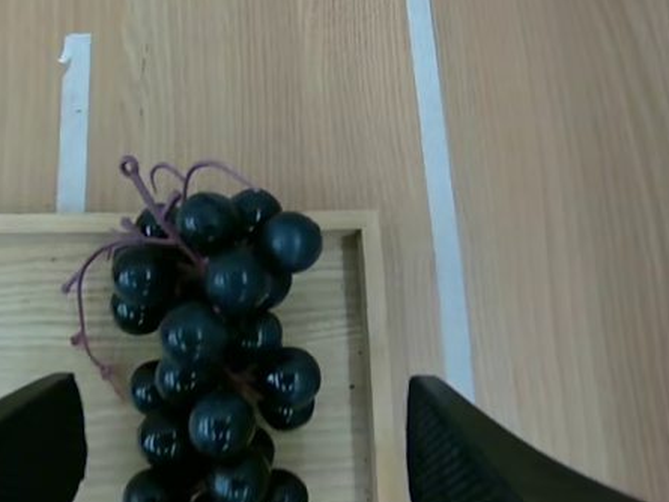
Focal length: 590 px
I need to know: is the grapes at (211, 370) nearer the camera than pixel (41, 344) is? Answer yes or no. Yes
Is pixel (357, 435) at a shallower depth than pixel (462, 18)? Answer yes or no. Yes
Tell me how far into the scene pixel (292, 196) sits, measured from the camera. Reply in plain English. Approximately 26.0 cm.
How far do you reckon pixel (593, 350) is from the grapes at (211, 370)? Reply in plain English. Just about 17.5 cm.
What depth would a depth sensor at the camera report for pixel (179, 99)? Reply in plain English. Depth: 26.3 cm.
i need the depth for pixel (41, 262)
Reply in plain English. I'd say 23.2 cm.
Tell me the distance from the viewpoint to pixel (593, 350). Reply in plain English. It's roughly 26.5 cm from the lens.
how far is it pixel (179, 99) to pixel (462, 18)
Reply in plain English. It's about 14.4 cm.
